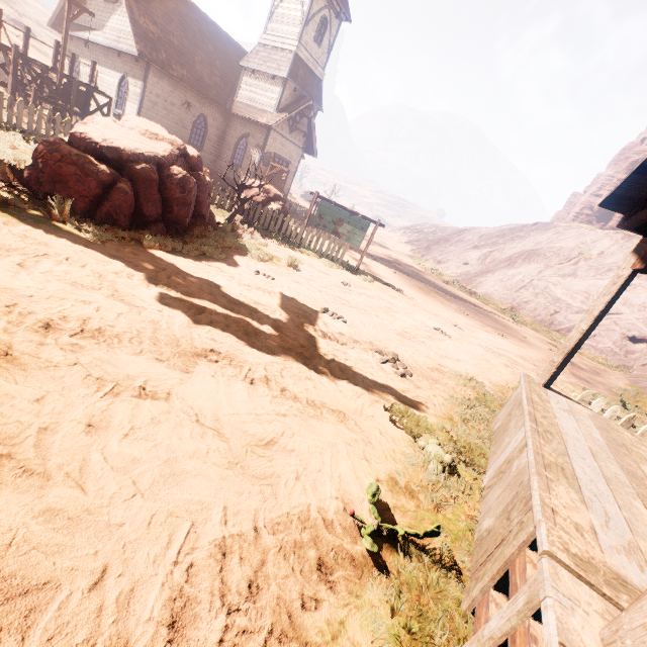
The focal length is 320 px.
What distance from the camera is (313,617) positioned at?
5.92ft

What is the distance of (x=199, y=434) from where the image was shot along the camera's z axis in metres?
2.64

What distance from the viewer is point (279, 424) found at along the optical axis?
3143 millimetres

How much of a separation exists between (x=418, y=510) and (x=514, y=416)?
85.1 inches

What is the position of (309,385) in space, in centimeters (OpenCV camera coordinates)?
(-17, 77, 402)

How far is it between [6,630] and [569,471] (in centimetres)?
348

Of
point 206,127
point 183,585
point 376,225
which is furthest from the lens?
point 206,127

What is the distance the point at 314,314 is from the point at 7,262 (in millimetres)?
4518

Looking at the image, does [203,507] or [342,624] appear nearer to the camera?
[342,624]

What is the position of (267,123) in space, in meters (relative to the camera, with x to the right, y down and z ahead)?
(-3.55, -12.62, 20.45)

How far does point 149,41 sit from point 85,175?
18.4m

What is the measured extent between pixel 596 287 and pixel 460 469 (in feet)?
117

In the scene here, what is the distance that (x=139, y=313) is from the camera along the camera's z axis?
3922mm

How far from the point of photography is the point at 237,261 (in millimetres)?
7824

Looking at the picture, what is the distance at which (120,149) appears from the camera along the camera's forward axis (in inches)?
236

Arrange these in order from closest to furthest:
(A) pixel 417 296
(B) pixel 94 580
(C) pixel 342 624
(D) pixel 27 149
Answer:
(B) pixel 94 580 → (C) pixel 342 624 → (D) pixel 27 149 → (A) pixel 417 296

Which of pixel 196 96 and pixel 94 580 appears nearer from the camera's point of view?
pixel 94 580

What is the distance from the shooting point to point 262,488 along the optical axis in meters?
2.44

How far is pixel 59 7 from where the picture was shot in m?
20.4

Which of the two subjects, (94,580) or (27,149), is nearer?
(94,580)

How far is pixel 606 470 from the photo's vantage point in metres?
2.90

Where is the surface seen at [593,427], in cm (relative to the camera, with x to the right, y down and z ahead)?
(336, 129, 402)

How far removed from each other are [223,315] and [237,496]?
299 cm
